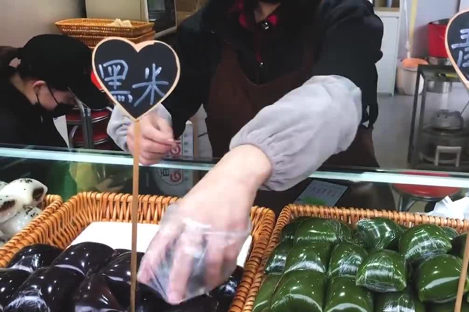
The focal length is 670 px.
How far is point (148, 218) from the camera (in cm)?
116.0
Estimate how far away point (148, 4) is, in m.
2.598
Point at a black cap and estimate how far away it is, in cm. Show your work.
Location: (64, 67)
Edge pixels: (29, 40), (108, 103)
Apparent span = √((108 - 29)² + (103 - 40)²) = 101 px
Real span ≈ 28.0 cm
Distance from the camera = focal length · real span / apparent span = 670 · 28.0 / 101 = 185.7 cm
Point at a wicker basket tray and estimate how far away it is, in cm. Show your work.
Location: (102, 28)
Edge pixels: (57, 25), (151, 29)
Apparent span = √((151 - 57)² + (29 - 25)²) = 94 px
Real span ≈ 33.5 cm
Distance from the camera = focal length · real span / apparent span = 670 · 33.5 / 94 = 238.8 cm
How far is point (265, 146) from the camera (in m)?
0.889
